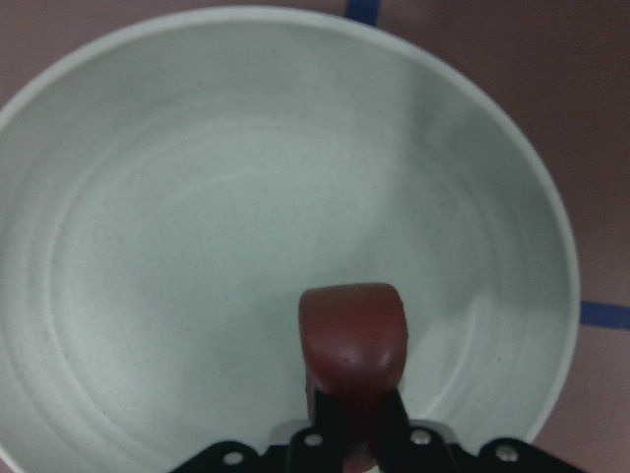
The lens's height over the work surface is 14.9 centimetres.
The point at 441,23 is 0.0 centimetres above the work surface.
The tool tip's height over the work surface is 1.9 centimetres.
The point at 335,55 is 1.9 centimetres above the work surface.
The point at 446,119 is 1.8 centimetres above the work surface.
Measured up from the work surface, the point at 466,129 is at 1.9 centimetres.
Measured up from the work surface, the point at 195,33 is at 2.3 centimetres.
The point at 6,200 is 1.7 centimetres above the work surface.
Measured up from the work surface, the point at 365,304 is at 2.7 centimetres.
